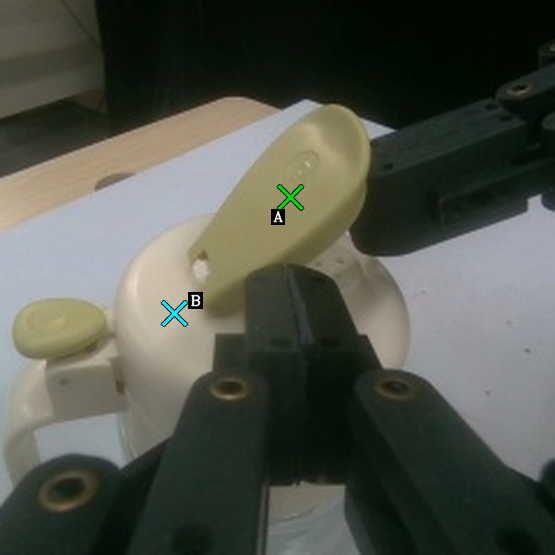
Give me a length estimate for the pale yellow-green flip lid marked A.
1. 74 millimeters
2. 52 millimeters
2
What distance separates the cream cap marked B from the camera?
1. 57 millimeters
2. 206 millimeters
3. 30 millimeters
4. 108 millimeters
4
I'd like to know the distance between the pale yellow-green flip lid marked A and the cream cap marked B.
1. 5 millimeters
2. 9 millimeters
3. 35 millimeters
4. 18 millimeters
3
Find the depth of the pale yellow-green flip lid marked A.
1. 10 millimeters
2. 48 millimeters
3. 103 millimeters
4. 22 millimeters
3
